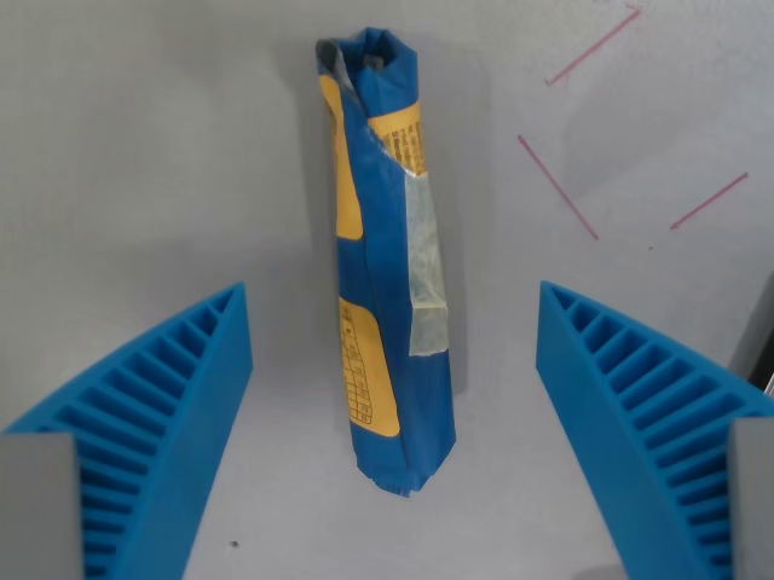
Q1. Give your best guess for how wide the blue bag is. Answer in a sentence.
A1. The blue bag is roughly 3.2 cm across.

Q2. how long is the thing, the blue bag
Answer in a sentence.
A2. The maximum extent of the blue bag is roughly 15.4 cm.

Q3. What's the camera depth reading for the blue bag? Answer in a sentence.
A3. The blue bag sits 22.2 cm from the camera.

